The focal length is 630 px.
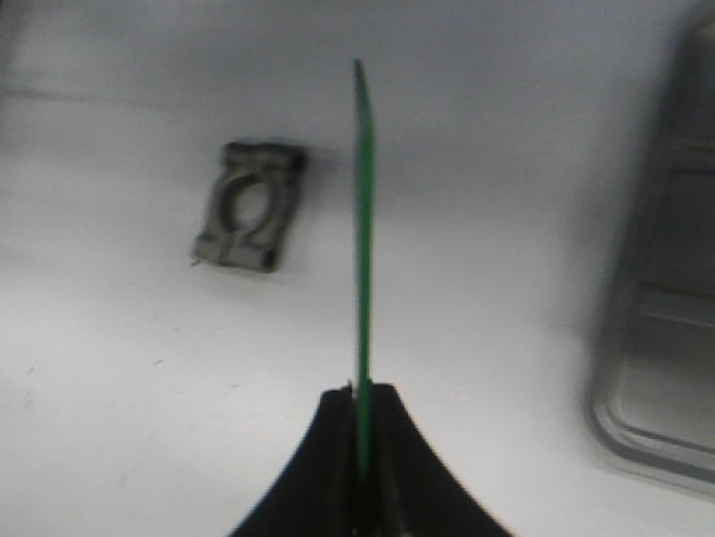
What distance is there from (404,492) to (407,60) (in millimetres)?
205

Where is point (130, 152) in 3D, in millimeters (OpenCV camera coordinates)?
(-115, -59, 322)

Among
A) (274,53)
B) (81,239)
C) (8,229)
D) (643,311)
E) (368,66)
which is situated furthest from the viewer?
(8,229)

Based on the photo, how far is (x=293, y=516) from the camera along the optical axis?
7.4 centimetres

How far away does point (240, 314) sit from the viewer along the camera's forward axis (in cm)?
27.8

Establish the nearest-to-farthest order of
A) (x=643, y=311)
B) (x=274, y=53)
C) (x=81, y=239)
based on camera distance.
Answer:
(x=643, y=311) < (x=274, y=53) < (x=81, y=239)

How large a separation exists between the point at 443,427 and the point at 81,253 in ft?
0.698

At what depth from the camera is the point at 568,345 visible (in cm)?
21.2

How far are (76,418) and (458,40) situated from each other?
25.4cm

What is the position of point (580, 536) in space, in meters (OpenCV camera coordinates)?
(0.070, 0.084, 0.204)

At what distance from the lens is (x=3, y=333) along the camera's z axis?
35.6 cm

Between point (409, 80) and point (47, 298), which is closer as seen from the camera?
point (409, 80)

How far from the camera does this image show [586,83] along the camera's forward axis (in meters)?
0.218

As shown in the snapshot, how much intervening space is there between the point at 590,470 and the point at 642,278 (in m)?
0.063

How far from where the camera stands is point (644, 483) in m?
0.197

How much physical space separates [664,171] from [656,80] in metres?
0.031

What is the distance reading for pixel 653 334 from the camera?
19.8 cm

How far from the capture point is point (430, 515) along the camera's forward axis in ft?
0.243

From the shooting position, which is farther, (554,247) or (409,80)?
(409,80)

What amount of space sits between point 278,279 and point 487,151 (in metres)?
0.101

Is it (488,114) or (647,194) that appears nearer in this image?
(647,194)

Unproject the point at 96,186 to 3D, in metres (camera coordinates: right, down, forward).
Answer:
(-0.137, -0.043, 0.333)

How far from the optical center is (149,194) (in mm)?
313
